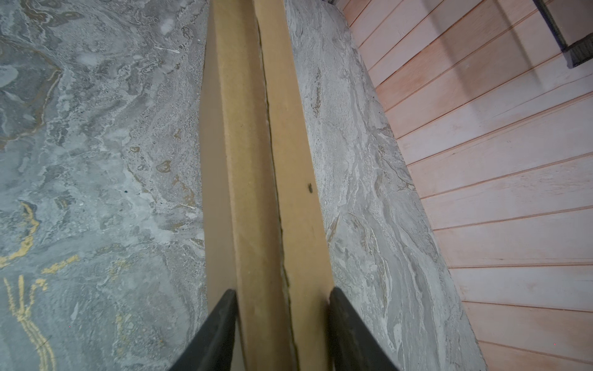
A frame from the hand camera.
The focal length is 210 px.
In the gripper's forward direction, the gap from the tips to the paper box at 250,161 measures 29 mm.
The TCP, moving up or down in the tool frame to center on the paper box at 250,161, needs to go 52 mm up.
To bring the tool in line with the paper box at 250,161, nudge it left.
